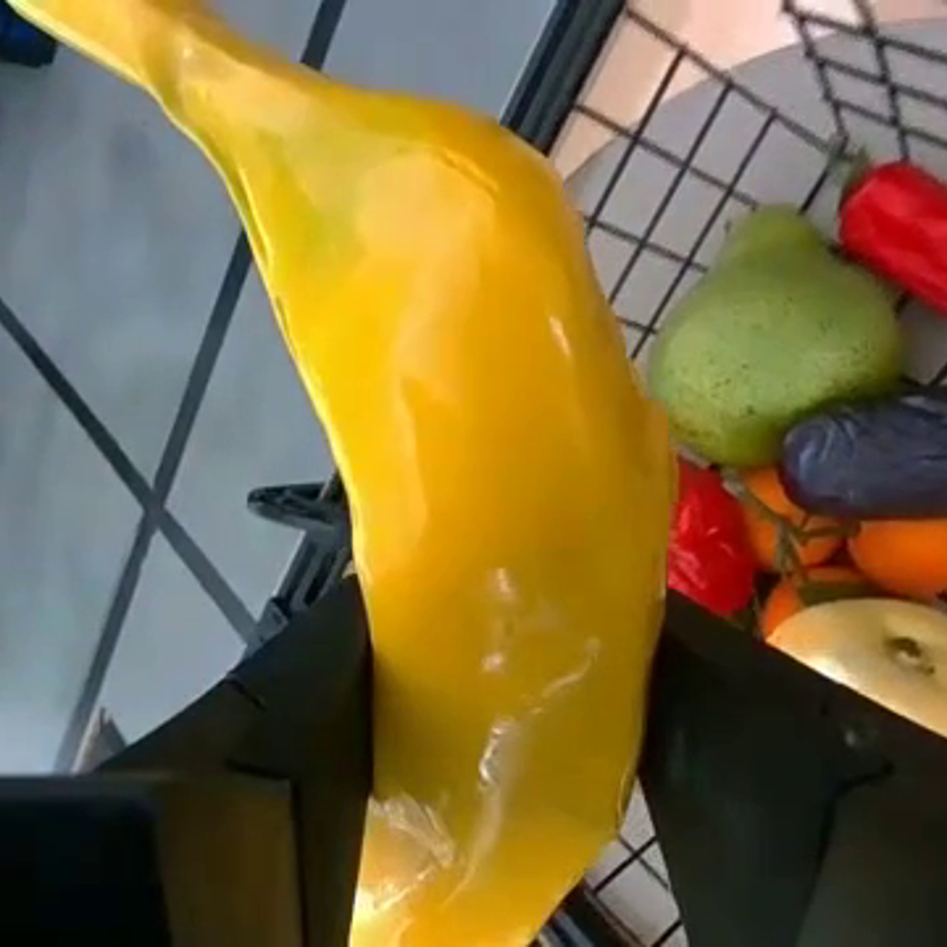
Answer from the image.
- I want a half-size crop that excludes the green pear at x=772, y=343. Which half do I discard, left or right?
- Right
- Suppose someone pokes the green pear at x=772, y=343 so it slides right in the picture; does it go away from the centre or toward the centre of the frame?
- Away from the centre
